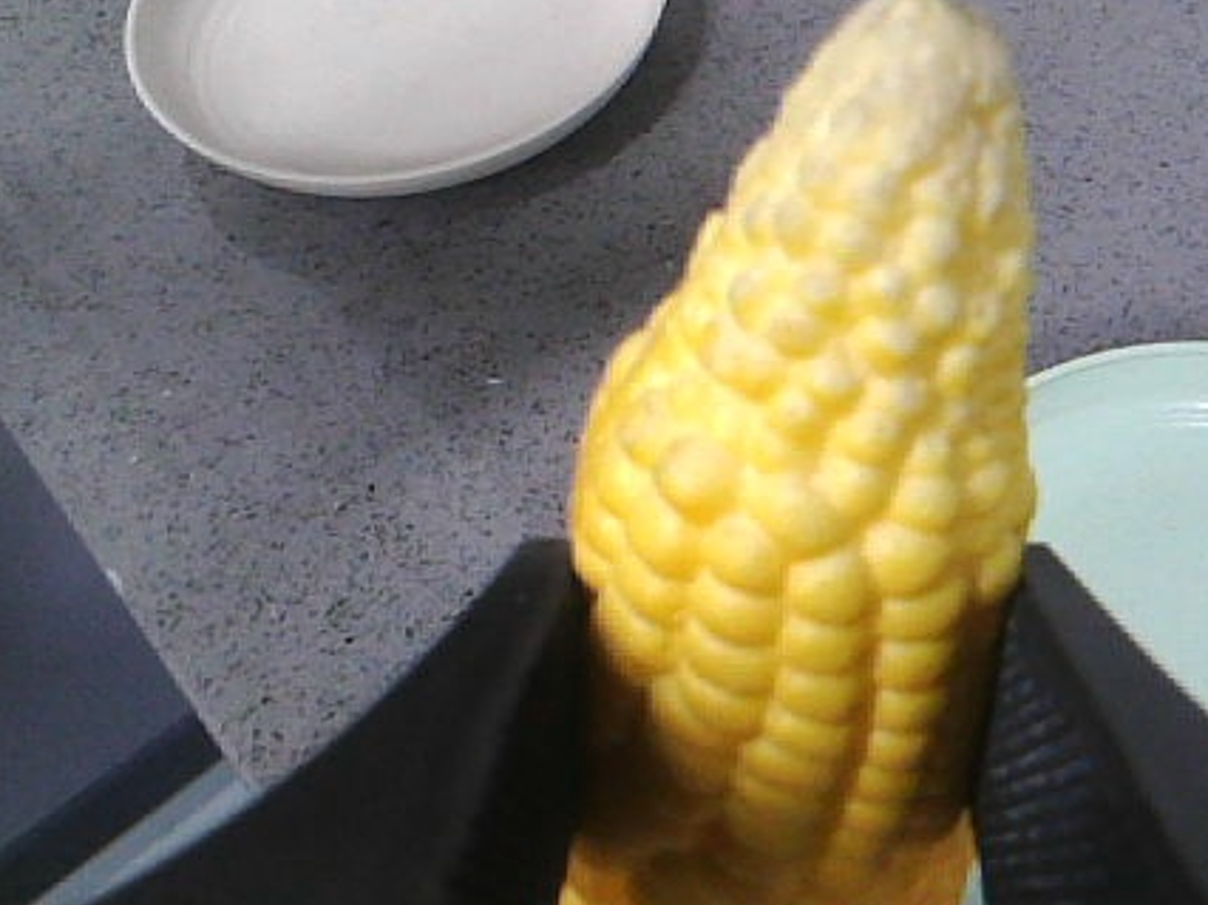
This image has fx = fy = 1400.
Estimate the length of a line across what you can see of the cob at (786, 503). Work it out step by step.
Real span ≈ 3.5 cm
Edges: (575, 488), (1028, 521)
Span in pixels = sqrt((1028 - 575)^2 + (521 - 488)^2) = 454 px
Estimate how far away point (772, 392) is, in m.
0.097
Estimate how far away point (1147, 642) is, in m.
0.372
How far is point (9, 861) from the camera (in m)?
0.412
